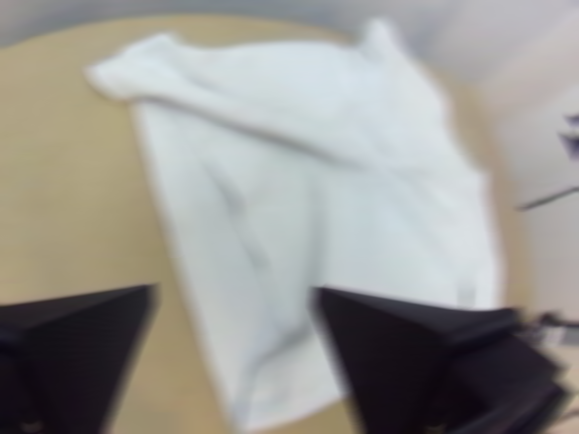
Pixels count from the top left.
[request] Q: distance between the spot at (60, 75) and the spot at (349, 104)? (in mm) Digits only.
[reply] 378
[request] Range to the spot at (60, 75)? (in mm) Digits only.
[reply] 207
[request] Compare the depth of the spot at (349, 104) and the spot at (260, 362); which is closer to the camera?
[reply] spot at (260, 362)
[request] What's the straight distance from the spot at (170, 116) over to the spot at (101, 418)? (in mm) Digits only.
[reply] 269
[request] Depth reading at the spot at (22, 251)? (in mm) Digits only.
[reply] 161
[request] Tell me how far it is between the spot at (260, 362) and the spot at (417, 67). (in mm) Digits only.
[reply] 641
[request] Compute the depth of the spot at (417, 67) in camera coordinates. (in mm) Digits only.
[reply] 519
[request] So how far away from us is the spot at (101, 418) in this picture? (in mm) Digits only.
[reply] 51
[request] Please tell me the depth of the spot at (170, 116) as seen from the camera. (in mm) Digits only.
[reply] 252
